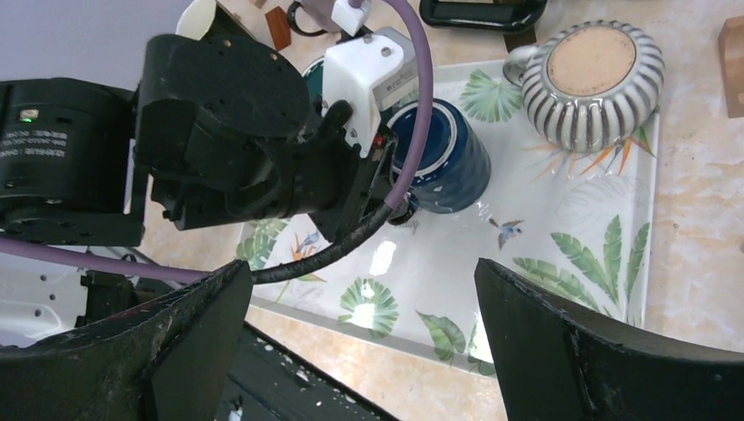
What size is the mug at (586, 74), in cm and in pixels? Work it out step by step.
Actual size ≈ 9.8 cm
Edge pixels: (569, 29), (614, 144)
Size in the image = √((614 - 569)² + (144 - 29)²) = 123 px
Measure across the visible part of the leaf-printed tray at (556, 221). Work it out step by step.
Actual size ≈ 27.9 cm
Edge pixels: (432, 358), (515, 89)
Size in the image = √((515 - 432)² + (358 - 89)²) = 282 px
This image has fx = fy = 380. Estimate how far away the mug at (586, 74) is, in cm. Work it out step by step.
Distance from the camera = focal length × actual size / size in the image = 380 × 9.8 / 123 = 30.3 cm
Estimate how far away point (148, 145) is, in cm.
16.7
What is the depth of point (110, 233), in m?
0.191
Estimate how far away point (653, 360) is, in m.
0.057
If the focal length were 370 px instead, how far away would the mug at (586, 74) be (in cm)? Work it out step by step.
Distance from the camera = focal length × actual size / size in the image = 370 × 9.8 / 123 = 29.5 cm
